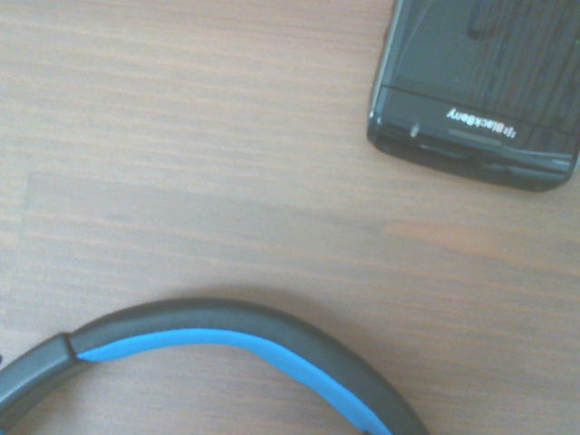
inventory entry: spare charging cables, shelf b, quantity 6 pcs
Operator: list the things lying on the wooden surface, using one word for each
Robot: phone, headband
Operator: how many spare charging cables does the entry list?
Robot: 6 pcs
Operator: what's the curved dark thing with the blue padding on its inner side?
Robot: a headband, likely from headphones
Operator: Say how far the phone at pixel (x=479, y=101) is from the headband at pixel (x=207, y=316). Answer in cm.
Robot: 8.1
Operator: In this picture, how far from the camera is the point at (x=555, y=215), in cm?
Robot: 14.4
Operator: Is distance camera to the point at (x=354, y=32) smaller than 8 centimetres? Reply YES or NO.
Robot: NO
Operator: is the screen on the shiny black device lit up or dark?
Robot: dark
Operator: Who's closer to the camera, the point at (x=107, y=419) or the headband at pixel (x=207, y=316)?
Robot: headband at pixel (x=207, y=316)
